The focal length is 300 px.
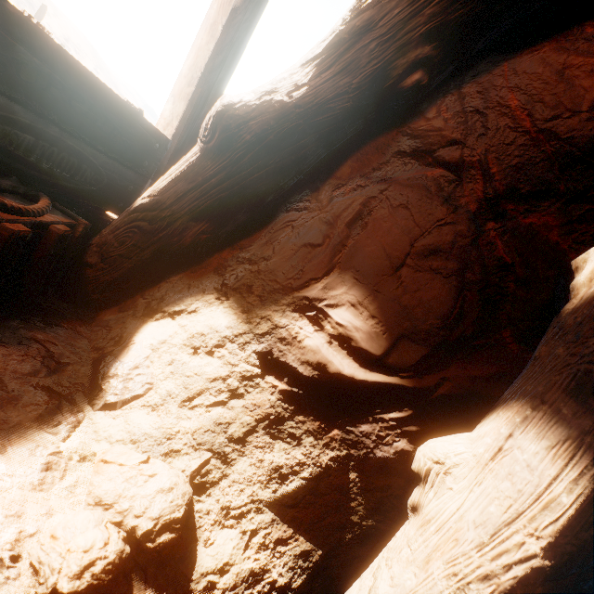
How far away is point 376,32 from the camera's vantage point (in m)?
1.18

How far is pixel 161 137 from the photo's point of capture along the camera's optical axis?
6.03 feet

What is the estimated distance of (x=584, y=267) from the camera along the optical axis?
2.97ft

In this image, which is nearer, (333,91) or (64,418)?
(64,418)

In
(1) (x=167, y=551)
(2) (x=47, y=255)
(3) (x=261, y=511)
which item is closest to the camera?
(1) (x=167, y=551)

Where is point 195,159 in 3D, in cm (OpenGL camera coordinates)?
(-48, 66, -141)

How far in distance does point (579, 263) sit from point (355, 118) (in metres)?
1.03

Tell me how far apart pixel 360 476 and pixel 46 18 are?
92.7 metres

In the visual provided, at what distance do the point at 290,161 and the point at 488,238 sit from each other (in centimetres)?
91

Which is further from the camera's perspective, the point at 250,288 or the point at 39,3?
the point at 39,3

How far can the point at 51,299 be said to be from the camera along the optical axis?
161cm

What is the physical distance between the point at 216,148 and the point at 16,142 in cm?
86

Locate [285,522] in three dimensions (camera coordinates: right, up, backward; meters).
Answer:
(-0.04, -0.80, -1.05)

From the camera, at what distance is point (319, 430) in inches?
43.8

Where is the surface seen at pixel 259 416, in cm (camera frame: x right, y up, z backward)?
(-14, -45, -111)

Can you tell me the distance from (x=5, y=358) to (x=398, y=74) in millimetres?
1879

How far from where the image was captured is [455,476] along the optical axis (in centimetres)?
87

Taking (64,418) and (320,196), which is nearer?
(64,418)

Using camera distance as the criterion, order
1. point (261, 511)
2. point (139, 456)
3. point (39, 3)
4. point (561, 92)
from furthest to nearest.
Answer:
1. point (39, 3)
2. point (561, 92)
3. point (261, 511)
4. point (139, 456)

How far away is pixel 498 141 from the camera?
1.14m

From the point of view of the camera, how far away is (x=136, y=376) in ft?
4.01

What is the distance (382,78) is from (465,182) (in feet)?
1.86

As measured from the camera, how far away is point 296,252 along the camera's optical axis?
1.34m
